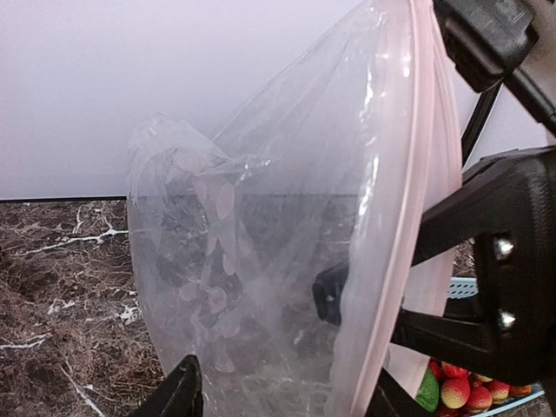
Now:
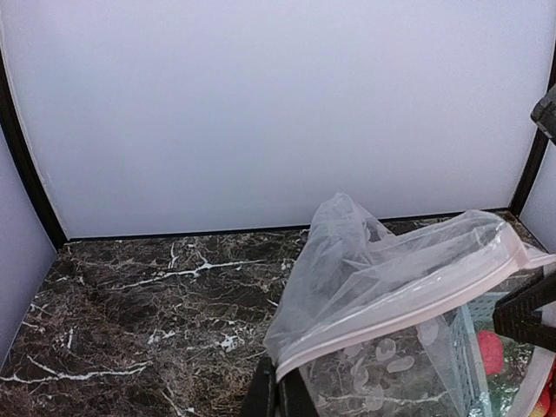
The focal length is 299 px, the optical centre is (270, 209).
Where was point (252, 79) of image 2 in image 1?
[174, 37]
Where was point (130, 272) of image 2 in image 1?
[35, 237]
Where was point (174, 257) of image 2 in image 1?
[79, 222]
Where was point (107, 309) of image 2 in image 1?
[9, 277]
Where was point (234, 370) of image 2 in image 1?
[134, 344]
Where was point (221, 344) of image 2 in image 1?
[120, 316]
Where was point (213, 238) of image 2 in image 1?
[120, 203]
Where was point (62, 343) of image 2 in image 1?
out of view
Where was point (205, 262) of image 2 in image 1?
[110, 228]
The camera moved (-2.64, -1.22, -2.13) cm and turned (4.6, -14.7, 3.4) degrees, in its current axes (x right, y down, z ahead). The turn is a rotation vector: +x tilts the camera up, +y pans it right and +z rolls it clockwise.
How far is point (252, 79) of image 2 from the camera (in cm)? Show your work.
Same point in image 1: (174, 37)
Lens distortion: too large to triangulate
Depth ≈ 45.9 cm
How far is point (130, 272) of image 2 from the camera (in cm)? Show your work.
Same point in image 1: (35, 237)
Lens distortion: too large to triangulate
Depth ≈ 50.1 cm
